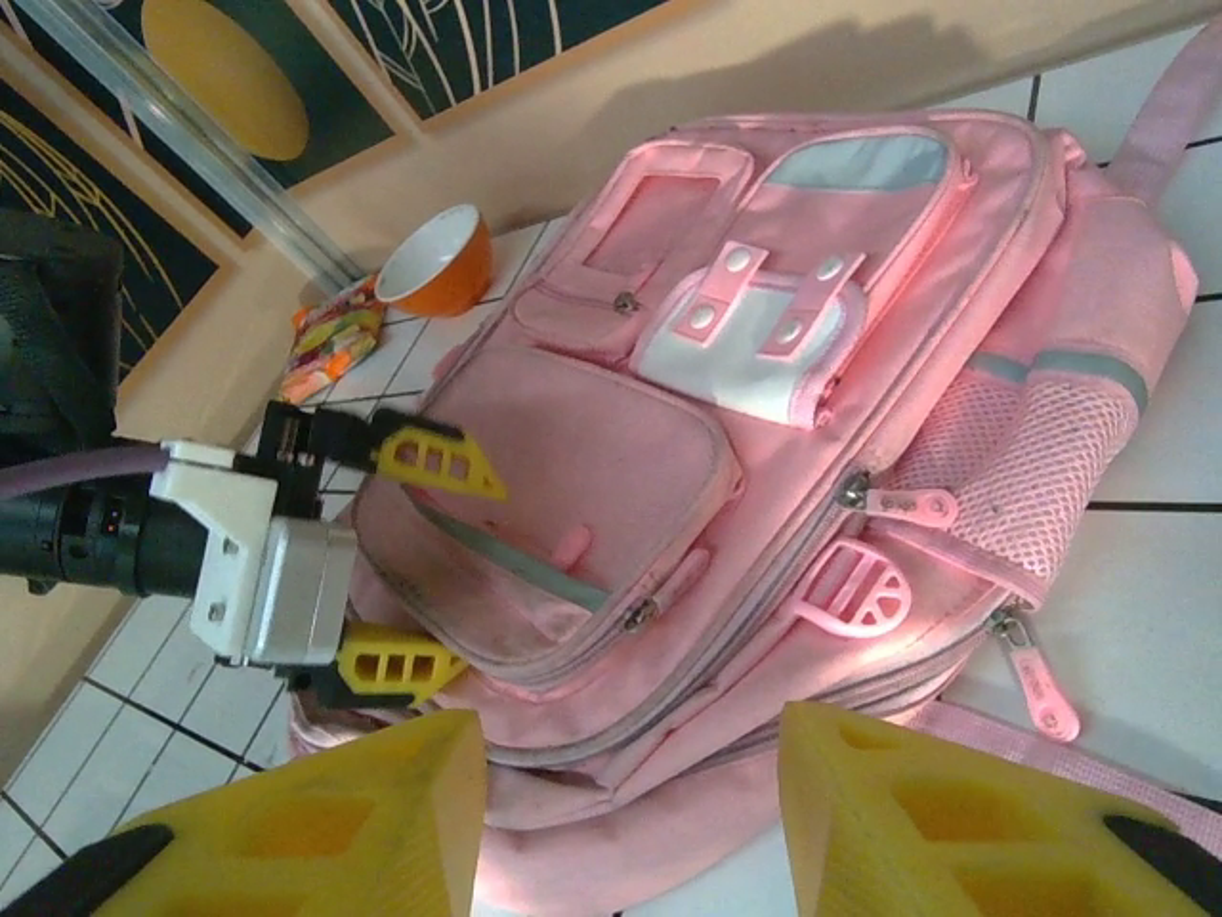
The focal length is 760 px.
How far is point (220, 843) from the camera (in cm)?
6.2
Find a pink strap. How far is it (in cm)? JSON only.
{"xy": [1186, 94], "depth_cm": 36.9}
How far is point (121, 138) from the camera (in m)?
0.771
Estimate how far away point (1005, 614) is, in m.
0.252
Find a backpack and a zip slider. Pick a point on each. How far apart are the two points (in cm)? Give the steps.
Backpack: at (804, 402), depth ≈ 29.1 cm
Zip slider: at (930, 507), depth ≈ 25.4 cm
Difference in the image plane ≈ 5.1 cm
Depth difference = 29.1 − 25.4 = 3.7 cm
Distance = √(difference in the image plane² + depth difference²) = √(5.1² + 3.7²) = 6.3 cm
